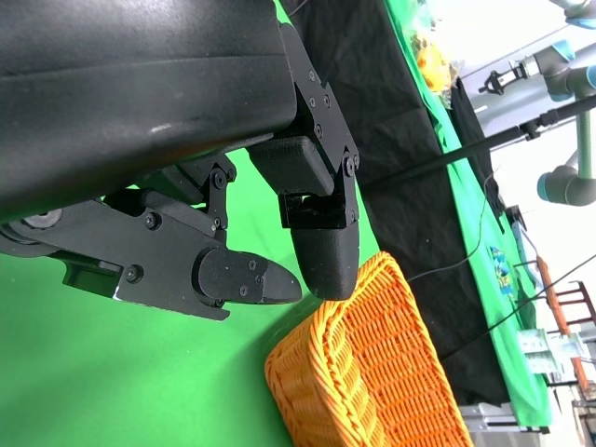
Prompt: please estimate depth for the basket at 372,373
(Unit: cm) Leave out the unit.
Response: 39.9

Prompt: What's the front-to-back distance from the spot at pixel 374,361 to the spot at pixel 558,262, relative to the camera (cm)? Leave out the unit.
Response: 136.6

Prompt: Which has the lower depth value, the spot at pixel 564,168 or the spot at pixel 11,304?
Response: spot at pixel 11,304

Prompt: Along the viewing direction, how far away is the spot at pixel 181,426 (cm)? Leave out the unit.
Response: 23.2

Prompt: the camera and the spot at pixel 104,370 more than 50 cm apart?
Response: no

Prompt: How long would a straight line from the basket at 372,373 to the spot at pixel 564,168 be (cm)? Leave out the unit.
Response: 128.7

Prompt: the depth at the spot at pixel 93,219 (cm)? Leave out the unit.
Response: 7.4

Prompt: How distant is the spot at pixel 558,262 from the spot at pixel 93,219 (cm)? Leave out the unit.
Response: 213.2

